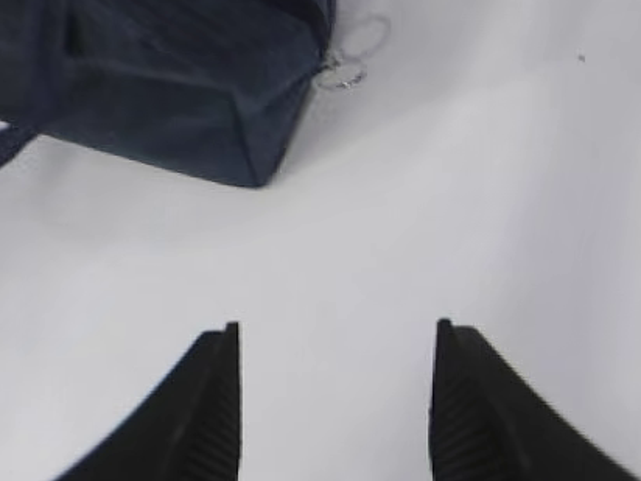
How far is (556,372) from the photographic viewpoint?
0.412 metres

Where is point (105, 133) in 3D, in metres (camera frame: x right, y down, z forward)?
(-0.100, -0.050, 0.356)

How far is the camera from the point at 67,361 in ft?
1.393

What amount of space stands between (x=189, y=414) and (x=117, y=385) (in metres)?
0.348

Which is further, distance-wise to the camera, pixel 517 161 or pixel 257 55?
pixel 517 161

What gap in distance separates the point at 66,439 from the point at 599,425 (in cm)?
28.4

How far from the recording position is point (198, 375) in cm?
10.0

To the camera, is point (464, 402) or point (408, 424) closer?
point (464, 402)

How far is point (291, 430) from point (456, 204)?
0.505ft

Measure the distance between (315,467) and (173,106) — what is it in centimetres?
20.5

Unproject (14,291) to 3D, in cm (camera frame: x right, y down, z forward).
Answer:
(-17.0, 2.8, 43.2)

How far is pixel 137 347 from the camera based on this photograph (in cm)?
42.4

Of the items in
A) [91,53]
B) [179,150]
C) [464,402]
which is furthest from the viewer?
[179,150]

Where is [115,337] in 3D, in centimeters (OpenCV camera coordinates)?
(-11.2, 5.3, 42.6)

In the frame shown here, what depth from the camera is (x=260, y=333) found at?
423 mm

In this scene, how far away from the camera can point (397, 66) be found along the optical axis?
0.445 m

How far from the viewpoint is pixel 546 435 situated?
86 mm

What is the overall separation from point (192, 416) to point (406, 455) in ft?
1.105

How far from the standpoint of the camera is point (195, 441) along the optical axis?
90 mm

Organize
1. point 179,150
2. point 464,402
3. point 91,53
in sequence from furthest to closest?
point 179,150 → point 91,53 → point 464,402

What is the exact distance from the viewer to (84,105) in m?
0.327

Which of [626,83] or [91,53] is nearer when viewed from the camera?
[91,53]

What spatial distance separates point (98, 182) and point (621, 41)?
0.313 metres
